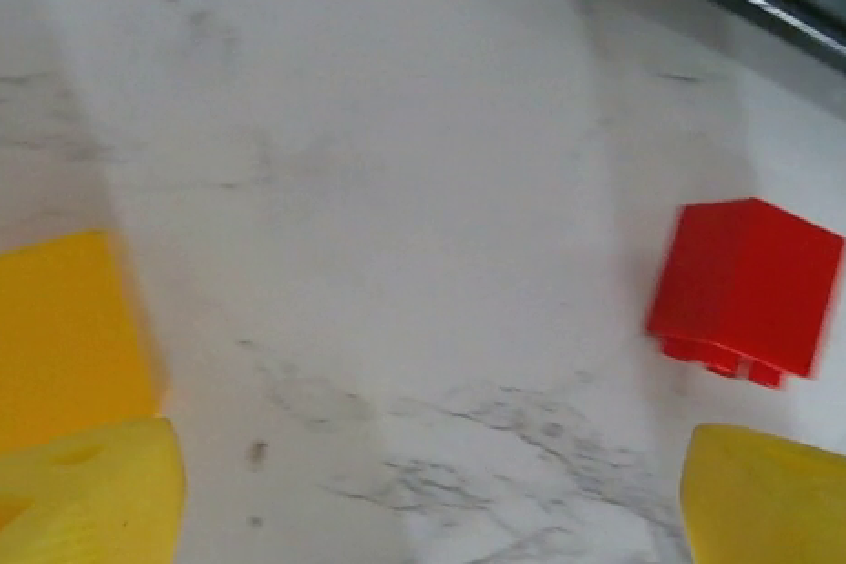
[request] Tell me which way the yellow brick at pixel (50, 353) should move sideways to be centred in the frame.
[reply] right
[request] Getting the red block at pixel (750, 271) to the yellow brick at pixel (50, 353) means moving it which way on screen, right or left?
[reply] left
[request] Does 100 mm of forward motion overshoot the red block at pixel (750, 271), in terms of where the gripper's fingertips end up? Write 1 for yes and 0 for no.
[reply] 1
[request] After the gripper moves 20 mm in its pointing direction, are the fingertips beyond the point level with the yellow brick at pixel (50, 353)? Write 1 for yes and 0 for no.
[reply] 0
